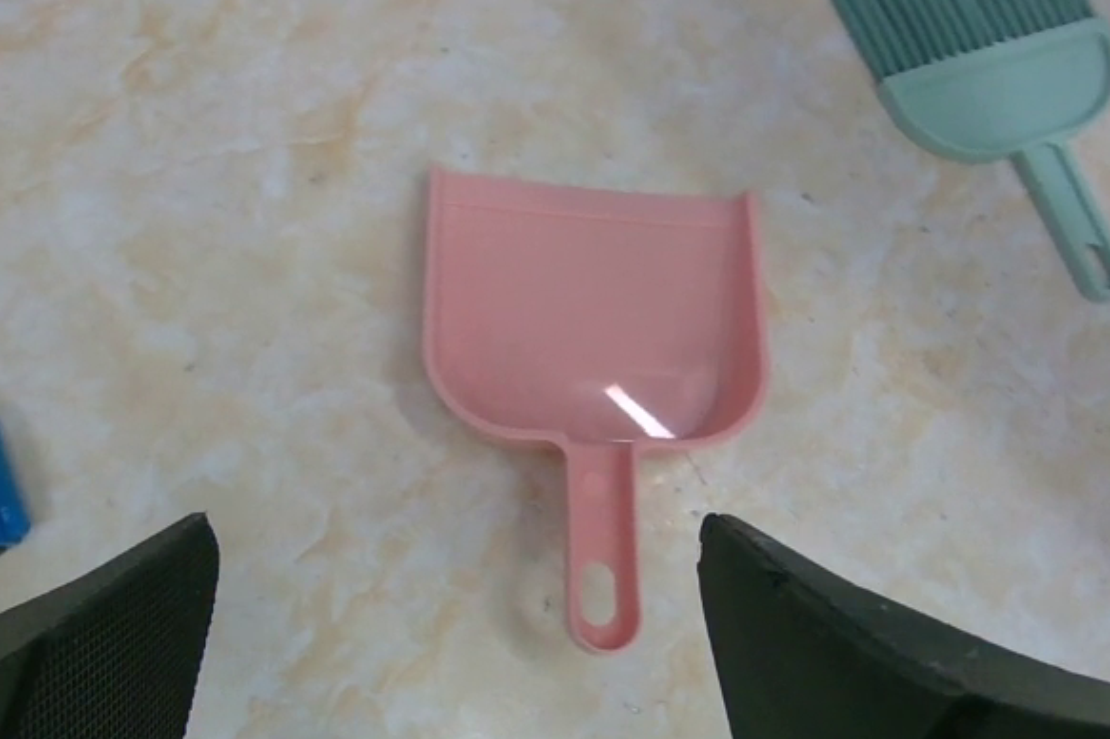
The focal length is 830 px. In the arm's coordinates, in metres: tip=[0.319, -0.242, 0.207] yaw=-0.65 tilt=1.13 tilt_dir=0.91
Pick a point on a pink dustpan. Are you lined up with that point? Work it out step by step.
Pink dustpan: pixel (594, 311)
Going straight down, the gripper lands at: (438, 598)
Gap right in the image ≈ 0.066 m
Gap up in the image ≈ 0.123 m
Image right, in the arm's axes = (cos(yaw), sin(yaw)) = (cos(-0.65), sin(-0.65)) = (0.796, -0.605)
Image up, in the arm's axes = (-sin(yaw), cos(yaw)) = (0.605, 0.796)
Move = gap right × image right + gap up × image up = 0.066 × (0.796, -0.605) + 0.123 × (0.605, 0.796) = (0.127, 0.058) m
Goal = tip + move = (0.319, -0.242) + (0.127, 0.058) = (0.446, -0.184) m
Distance to move = √(0.127² + 0.058²) = 0.140 m
Lined up (within 0.02 m)? 0.140 ≥ 0.02, so no
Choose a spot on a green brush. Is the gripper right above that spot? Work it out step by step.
Green brush: pixel (987, 48)
Going straight down, the gripper lands at: (438, 598)
Gap right in the image ≈ 0.260 m
Gap up in the image ≈ 0.260 m
Image right, in the arm's axes = (cos(yaw), sin(yaw)) = (cos(-0.65), sin(-0.65)) = (0.796, -0.605)
Image up, in the arm's axes = (-sin(yaw), cos(yaw)) = (0.605, 0.796)
Move = gap right × image right + gap up × image up = 0.260 × (0.796, -0.605) + 0.260 × (0.605, 0.796) = (0.364, 0.050) m
Goal = tip + move = (0.319, -0.242) + (0.364, 0.050) = (0.683, -0.192) m
Distance to move = √(0.364² + 0.050²) = 0.367 m
Lined up (within 0.02 m)? 0.367 ≥ 0.02, so no
